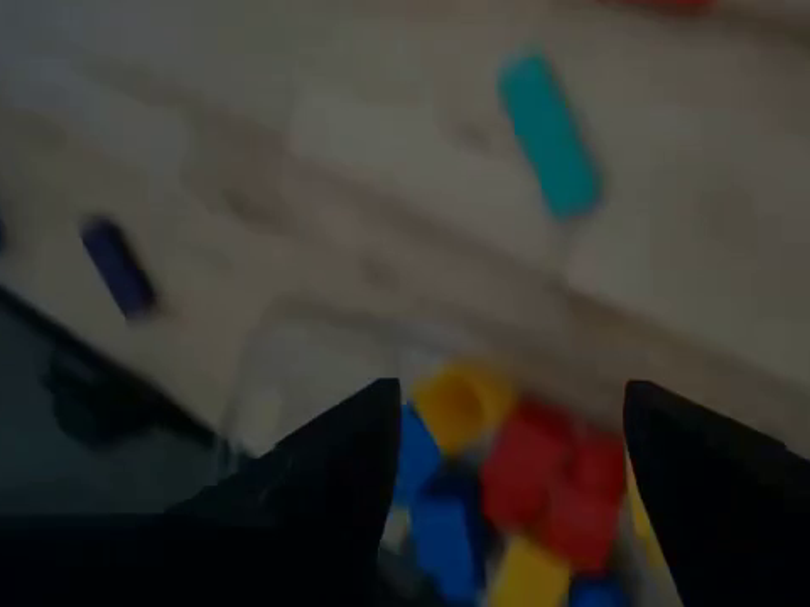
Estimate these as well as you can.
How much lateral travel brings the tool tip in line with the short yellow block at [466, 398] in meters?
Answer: Left 0.010 metres.
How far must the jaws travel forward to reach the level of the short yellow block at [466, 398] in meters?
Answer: Approximately 0.118 metres.
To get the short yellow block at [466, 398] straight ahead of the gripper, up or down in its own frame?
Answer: Down.
